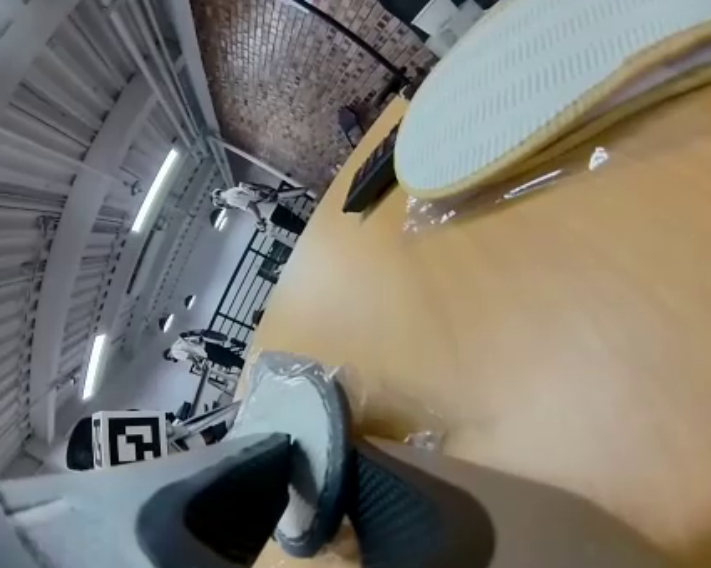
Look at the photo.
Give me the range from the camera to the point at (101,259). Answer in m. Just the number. 2.757
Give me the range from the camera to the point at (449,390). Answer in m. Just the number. 0.111
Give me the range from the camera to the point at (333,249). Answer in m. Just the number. 0.376
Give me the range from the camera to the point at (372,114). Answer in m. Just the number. 2.158
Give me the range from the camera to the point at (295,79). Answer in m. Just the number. 2.043
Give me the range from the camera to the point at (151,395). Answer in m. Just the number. 3.948
